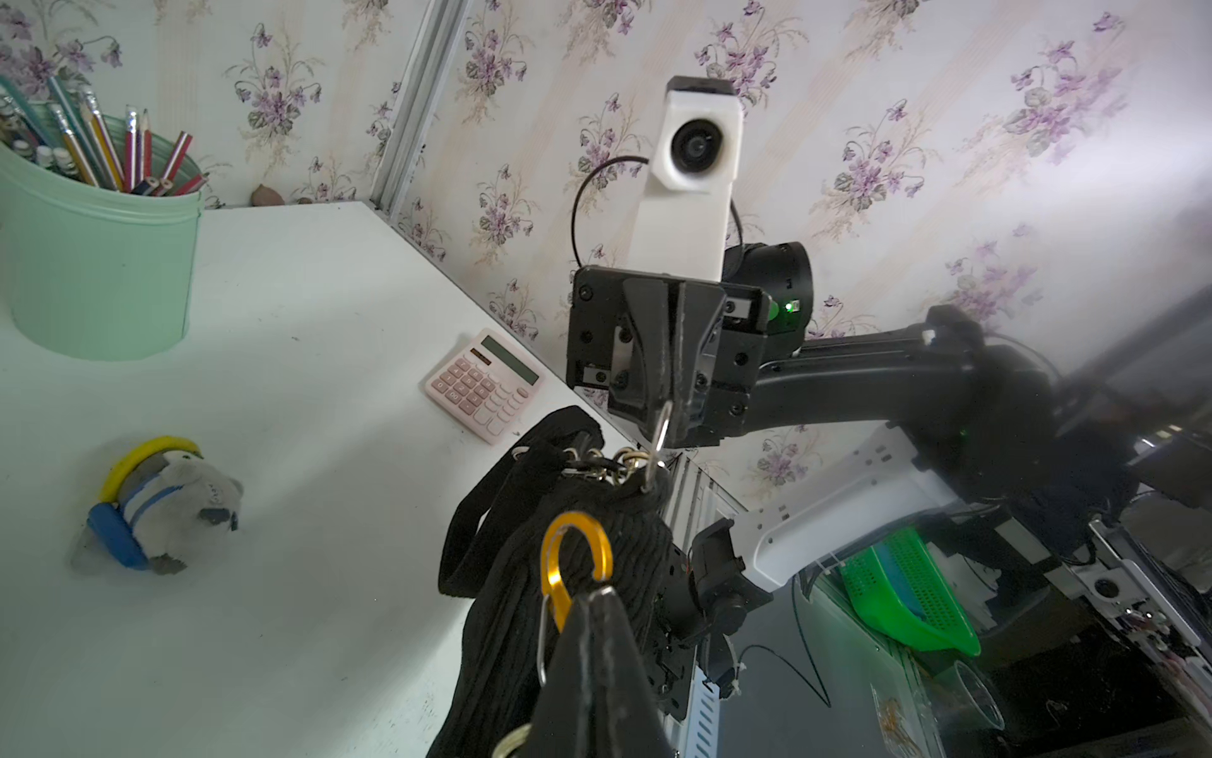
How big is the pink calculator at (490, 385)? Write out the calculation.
Physical span: about 11.6 cm
Edge pixels: (454, 356), (522, 411)
Span in pixels = sqrt((522 - 454)^2 + (411 - 356)^2) = 87 px
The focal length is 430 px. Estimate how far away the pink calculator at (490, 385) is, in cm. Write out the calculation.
Depth = focal length * physical span / span in pixels = 430 * 11.6 / 87 = 57.3 cm
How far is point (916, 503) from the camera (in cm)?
36.2
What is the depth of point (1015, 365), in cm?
28.5
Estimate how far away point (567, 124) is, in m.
0.688
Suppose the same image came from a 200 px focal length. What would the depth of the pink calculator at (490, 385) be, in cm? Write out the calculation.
Depth = focal length * physical span / span in pixels = 200 * 11.6 / 87 = 26.7 cm
